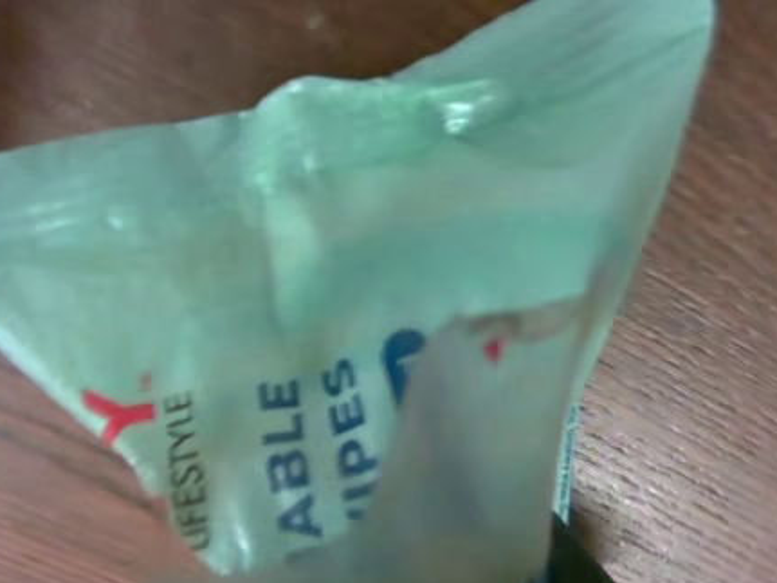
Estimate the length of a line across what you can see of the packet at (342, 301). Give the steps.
Real size ~ 6.9 cm
Opposite edges: (284, 86), (411, 556)
Size in pixels = sqrt((411 - 284)**2 + (556 - 86)**2) = 487 px
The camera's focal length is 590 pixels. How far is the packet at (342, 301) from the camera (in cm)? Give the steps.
Distance from the camera = focal length * real size / size in pixels = 590 * 6.9 / 487 = 8.4 cm
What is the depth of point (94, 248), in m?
0.08
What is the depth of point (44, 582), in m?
0.12
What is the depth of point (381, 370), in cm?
8.7
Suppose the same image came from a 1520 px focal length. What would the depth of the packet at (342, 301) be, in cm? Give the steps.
Distance from the camera = focal length * real size / size in pixels = 1520 * 6.9 / 487 = 21.5 cm
